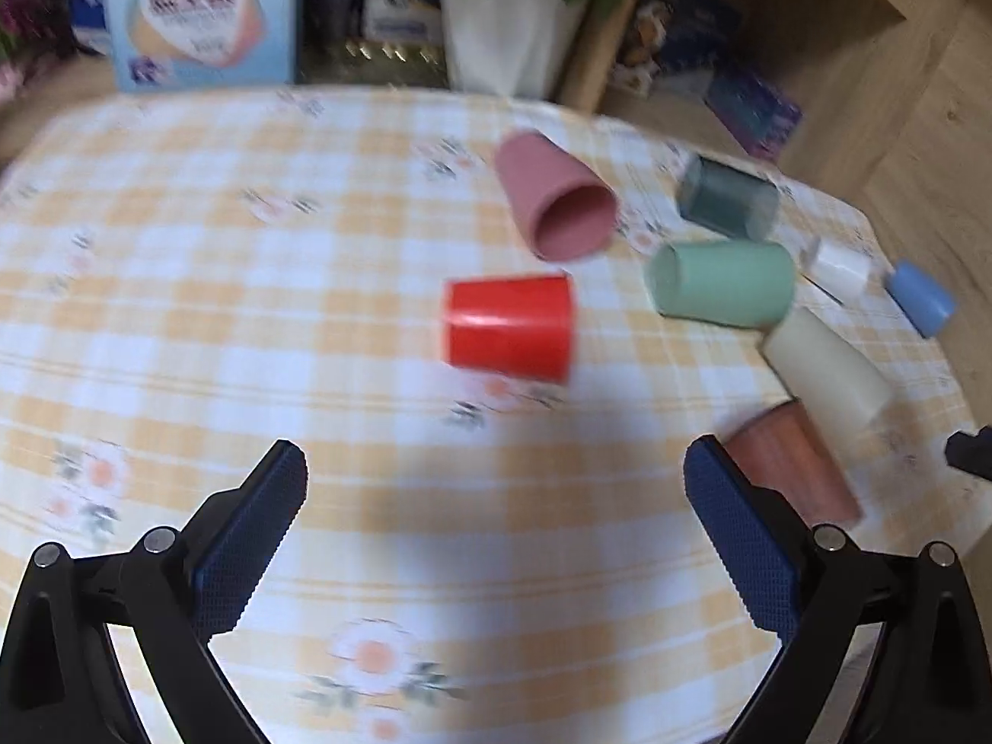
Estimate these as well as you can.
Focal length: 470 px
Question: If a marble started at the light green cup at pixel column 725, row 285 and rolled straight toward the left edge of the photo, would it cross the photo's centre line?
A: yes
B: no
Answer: A: yes

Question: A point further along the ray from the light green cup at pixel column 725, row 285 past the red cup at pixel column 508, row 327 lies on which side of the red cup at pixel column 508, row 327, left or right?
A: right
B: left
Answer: B: left

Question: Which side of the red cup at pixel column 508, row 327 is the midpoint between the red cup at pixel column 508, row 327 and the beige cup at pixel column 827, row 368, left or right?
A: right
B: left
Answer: A: right

